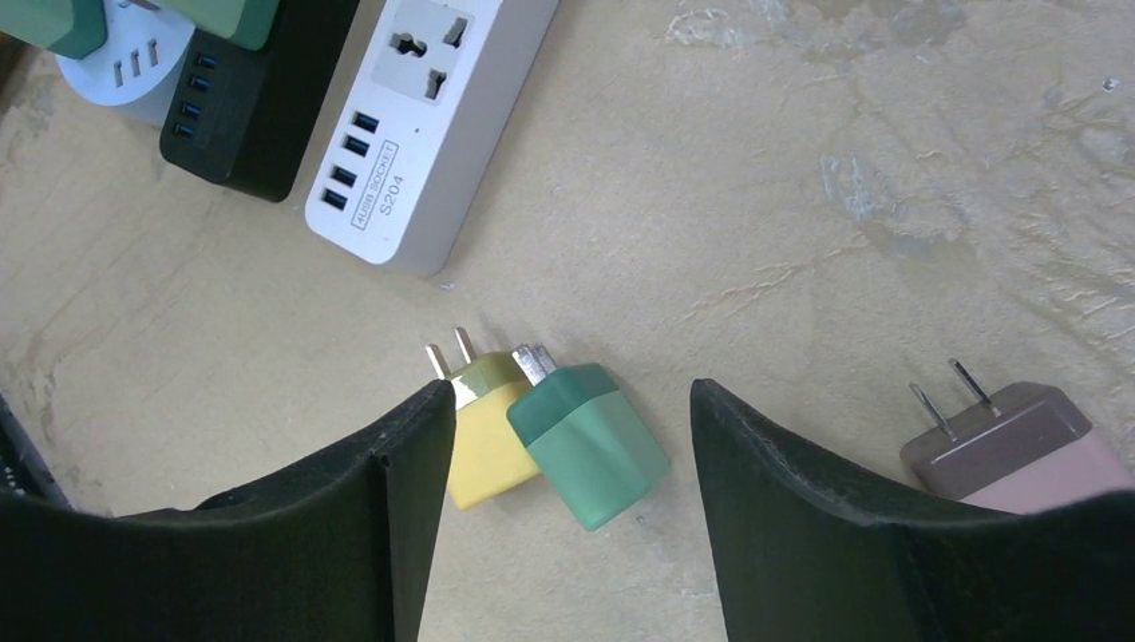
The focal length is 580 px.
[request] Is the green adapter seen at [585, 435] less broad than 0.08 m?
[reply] Yep.
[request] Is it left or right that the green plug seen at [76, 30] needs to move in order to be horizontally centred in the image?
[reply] Right.
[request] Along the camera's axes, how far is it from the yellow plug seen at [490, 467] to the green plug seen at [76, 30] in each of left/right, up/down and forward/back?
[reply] Left: 0.198 m, up: 0.183 m, forward: 0.064 m.
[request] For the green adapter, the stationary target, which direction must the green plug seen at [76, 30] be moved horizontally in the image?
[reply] Right.
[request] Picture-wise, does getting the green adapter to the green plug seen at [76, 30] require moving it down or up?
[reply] Up.
